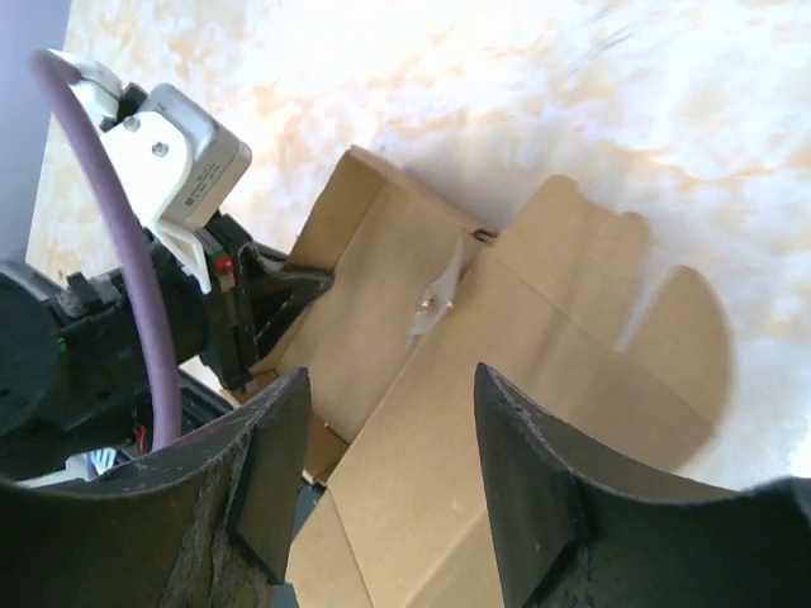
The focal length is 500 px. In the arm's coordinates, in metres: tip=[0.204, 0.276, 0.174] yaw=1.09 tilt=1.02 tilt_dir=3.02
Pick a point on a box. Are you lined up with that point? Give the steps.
Box: pixel (395, 537)
Where the gripper would land if it went straight down: (495, 361)
Gap right in the image ≈ -0.048 m
Gap up in the image ≈ -0.088 m
Image right, in the arm's axes = (cos(yaw), sin(yaw)) = (cos(1.09), sin(1.09)) = (0.462, 0.887)
Image up, in the arm's axes = (-sin(yaw), cos(yaw)) = (-0.887, 0.462)
Move = gap right × image right + gap up × image up = -0.048 × (0.462, 0.887) + (-0.088) × (-0.887, 0.462) = (0.056, -0.083) m
New position = tip + move = (0.204, 0.276) + (0.056, -0.083) = (0.260, 0.193) m
Distance to move = √(0.056² + (-0.083)²) = 0.100 m
Lined up (within 0.02 m)? 0.100 ≥ 0.02, so no
